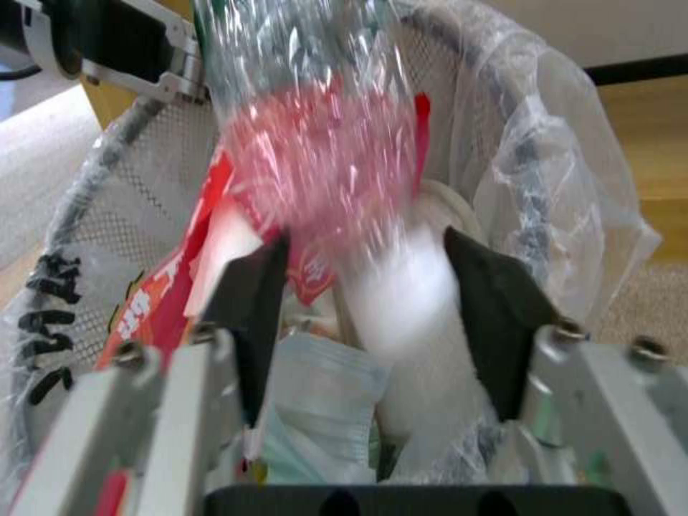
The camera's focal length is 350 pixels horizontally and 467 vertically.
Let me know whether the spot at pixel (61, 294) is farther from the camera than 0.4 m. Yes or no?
no
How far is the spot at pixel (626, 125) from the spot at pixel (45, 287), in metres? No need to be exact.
Best guess: 0.82 m.
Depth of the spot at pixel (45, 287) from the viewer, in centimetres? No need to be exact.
Its depth is about 18 cm.
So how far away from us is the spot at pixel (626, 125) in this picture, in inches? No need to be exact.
Looks like 25 in.
